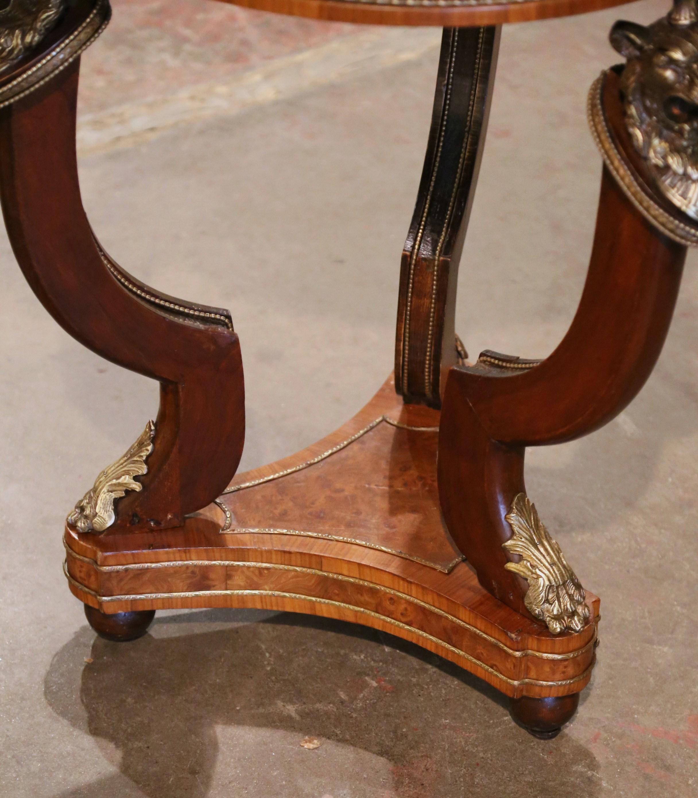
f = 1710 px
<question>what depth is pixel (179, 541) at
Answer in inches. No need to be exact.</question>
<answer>60 in from the camera.</answer>
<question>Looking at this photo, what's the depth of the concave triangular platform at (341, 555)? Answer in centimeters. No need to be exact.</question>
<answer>About 151 cm from the camera.</answer>
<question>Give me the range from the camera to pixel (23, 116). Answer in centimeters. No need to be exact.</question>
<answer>It's 130 cm away.</answer>
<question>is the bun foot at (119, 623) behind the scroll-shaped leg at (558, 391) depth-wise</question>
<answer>Yes</answer>
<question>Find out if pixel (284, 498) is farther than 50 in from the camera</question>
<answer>Yes</answer>
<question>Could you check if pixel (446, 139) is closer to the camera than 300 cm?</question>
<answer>Yes</answer>
